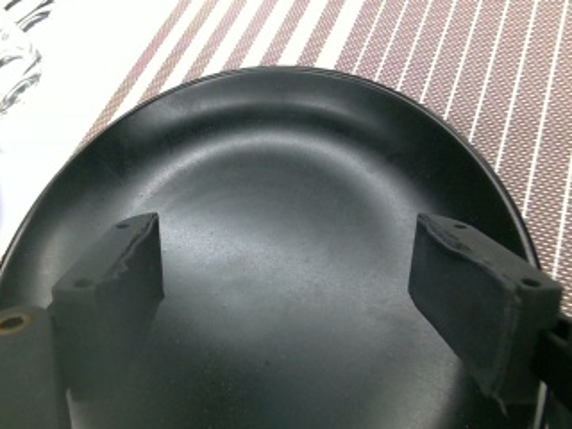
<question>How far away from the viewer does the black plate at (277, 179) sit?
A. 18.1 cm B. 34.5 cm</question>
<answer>A.</answer>
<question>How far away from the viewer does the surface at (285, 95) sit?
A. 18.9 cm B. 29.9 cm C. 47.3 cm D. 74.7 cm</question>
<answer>A.</answer>
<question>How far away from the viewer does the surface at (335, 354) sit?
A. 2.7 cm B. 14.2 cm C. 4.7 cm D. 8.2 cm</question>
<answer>B.</answer>
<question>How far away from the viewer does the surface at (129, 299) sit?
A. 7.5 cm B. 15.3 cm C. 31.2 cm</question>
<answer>A.</answer>
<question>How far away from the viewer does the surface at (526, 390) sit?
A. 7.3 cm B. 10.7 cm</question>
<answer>A.</answer>
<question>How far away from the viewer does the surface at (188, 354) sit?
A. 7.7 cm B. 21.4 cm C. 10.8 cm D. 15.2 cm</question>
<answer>D.</answer>
